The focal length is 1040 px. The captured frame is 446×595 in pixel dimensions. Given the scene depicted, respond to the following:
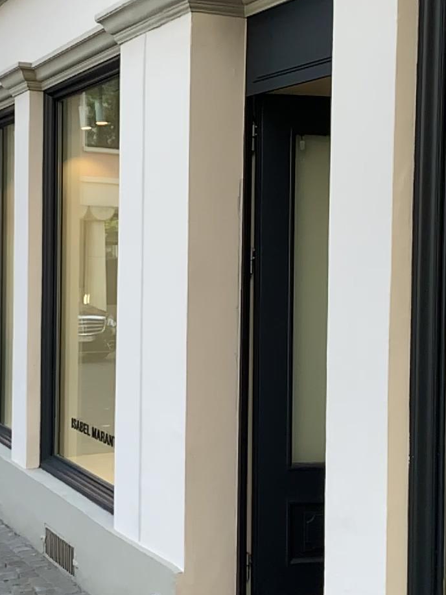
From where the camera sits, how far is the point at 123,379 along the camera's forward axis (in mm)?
4628

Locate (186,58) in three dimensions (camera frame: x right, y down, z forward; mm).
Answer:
(-144, -944, 4083)

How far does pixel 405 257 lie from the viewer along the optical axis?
297 cm

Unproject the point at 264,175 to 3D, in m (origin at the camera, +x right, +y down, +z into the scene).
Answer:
(0.17, -0.50, 4.21)

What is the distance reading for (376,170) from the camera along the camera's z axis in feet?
9.98

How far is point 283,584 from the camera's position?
4.24m

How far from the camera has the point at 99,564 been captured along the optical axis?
15.5 feet

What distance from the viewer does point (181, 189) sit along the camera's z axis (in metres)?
4.11

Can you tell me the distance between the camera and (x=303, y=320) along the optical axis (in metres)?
4.20

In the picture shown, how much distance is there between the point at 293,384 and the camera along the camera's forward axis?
4.19 m

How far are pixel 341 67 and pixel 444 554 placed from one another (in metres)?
1.45

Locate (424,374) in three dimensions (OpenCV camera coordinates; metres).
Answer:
(0.58, 0.22, 2.99)

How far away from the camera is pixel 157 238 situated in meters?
4.33
